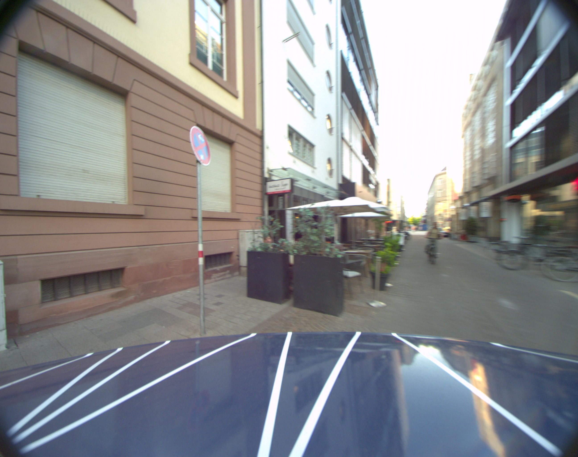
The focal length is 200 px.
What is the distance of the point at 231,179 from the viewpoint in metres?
6.26

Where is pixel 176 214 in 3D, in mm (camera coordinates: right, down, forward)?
(-2613, -365, 4659)

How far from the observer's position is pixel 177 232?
4.65 metres

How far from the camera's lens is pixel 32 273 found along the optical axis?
2.86 meters

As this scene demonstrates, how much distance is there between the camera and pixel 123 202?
3878 mm

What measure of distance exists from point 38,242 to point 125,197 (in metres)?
1.32

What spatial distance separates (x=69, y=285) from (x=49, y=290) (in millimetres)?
230

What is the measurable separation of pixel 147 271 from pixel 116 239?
2.72ft

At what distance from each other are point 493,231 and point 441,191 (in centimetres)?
5561

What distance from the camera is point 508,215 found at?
16212mm

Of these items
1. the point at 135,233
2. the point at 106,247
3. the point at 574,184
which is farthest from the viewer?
the point at 574,184

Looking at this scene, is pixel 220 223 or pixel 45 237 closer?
pixel 45 237

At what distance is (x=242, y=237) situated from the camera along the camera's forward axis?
610cm

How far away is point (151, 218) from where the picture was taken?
4.20m

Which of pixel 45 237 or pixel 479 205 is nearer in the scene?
pixel 45 237

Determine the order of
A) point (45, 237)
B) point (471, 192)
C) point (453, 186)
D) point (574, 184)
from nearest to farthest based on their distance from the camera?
1. point (45, 237)
2. point (574, 184)
3. point (471, 192)
4. point (453, 186)

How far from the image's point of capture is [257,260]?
4.20m

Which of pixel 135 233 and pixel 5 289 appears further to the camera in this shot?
pixel 135 233

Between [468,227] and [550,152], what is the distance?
27.3 feet

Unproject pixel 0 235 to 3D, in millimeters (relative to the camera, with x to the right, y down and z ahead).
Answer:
(-3800, 65, 2663)

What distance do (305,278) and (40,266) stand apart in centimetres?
397

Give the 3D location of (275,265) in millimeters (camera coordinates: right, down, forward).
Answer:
(-282, 671, 3891)

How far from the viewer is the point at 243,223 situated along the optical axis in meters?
6.48
